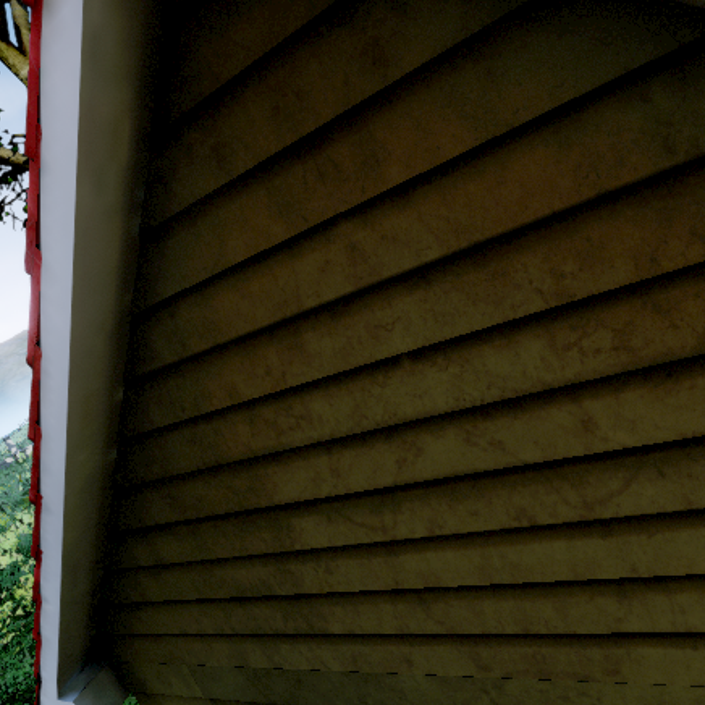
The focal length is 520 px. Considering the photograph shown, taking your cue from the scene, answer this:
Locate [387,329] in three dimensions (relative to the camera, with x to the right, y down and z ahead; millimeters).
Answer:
(119, -79, 1734)

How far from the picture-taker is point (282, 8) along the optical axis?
146 centimetres

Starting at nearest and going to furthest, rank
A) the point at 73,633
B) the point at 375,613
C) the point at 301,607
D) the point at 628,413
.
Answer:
the point at 628,413, the point at 375,613, the point at 301,607, the point at 73,633

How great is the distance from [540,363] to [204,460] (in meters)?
1.55

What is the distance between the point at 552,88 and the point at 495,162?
0.22 metres

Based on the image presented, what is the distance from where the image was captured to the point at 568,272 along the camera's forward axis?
1.43 meters

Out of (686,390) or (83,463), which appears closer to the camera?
(686,390)

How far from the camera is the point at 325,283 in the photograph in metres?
1.76

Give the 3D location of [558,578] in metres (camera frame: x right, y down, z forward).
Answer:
(0.75, 0.82, 1.85)

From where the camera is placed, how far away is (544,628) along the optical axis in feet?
6.48

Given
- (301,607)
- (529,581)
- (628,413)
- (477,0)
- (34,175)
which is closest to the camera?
(477,0)

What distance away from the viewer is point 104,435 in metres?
2.45

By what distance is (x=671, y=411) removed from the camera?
1.47 meters

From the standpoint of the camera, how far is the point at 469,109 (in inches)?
54.0

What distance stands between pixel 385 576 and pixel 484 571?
1.46ft

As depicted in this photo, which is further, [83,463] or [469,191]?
[83,463]

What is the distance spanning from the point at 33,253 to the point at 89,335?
0.36 m

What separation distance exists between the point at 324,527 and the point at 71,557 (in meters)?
1.45

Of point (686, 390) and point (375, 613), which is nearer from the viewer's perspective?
point (686, 390)

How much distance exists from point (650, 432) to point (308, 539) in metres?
1.47

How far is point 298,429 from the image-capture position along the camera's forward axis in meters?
2.07

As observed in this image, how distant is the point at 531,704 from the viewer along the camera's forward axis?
7.05 ft

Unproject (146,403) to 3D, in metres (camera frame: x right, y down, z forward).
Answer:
(-0.93, 0.23, 2.38)
